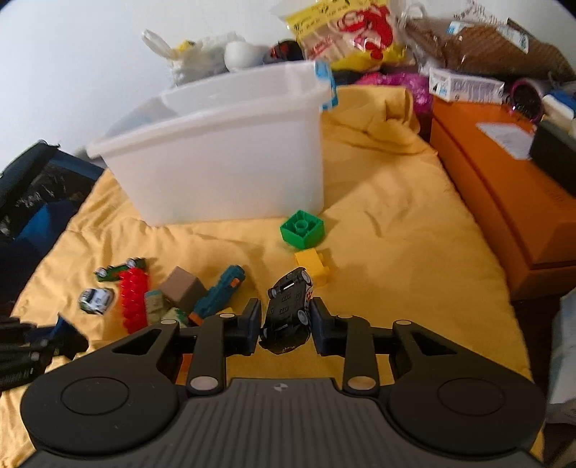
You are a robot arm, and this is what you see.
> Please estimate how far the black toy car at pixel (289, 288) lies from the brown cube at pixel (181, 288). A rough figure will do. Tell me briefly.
Estimated: 12 cm.
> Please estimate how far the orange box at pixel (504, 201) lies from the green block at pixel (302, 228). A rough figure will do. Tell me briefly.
Estimated: 21 cm.
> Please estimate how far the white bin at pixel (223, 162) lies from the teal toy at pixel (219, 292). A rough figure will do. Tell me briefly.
Estimated: 12 cm.
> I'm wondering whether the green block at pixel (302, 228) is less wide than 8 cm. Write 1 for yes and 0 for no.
1
